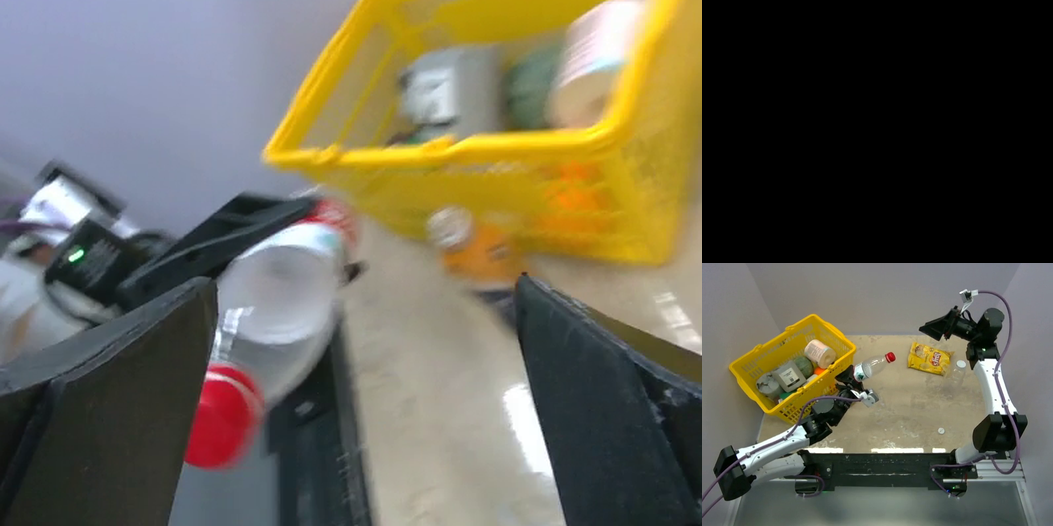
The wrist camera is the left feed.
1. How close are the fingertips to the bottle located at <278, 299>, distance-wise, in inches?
4.8 in
